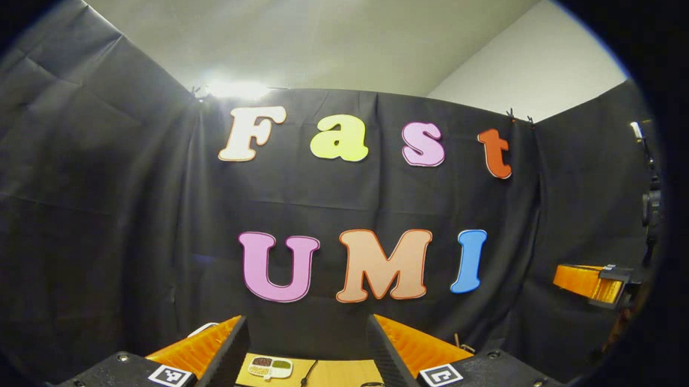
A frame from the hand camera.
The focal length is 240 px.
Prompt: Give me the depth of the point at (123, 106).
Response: The estimated depth of the point at (123, 106) from the camera is 50.6 cm.

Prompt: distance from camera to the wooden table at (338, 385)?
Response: From where the picture was taken, the wooden table at (338, 385) is about 55.4 cm away.

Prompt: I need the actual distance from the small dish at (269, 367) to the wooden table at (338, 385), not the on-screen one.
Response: The wooden table at (338, 385) lies at a distance from the small dish at (269, 367) of about 26.3 cm.

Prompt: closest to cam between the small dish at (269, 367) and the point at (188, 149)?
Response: Of the point at (188, 149) and the small dish at (269, 367), the one nearer the lens is the small dish at (269, 367).

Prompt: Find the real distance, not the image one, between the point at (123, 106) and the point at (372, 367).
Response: The real-world distance between the point at (123, 106) and the point at (372, 367) is approximately 144.0 cm.

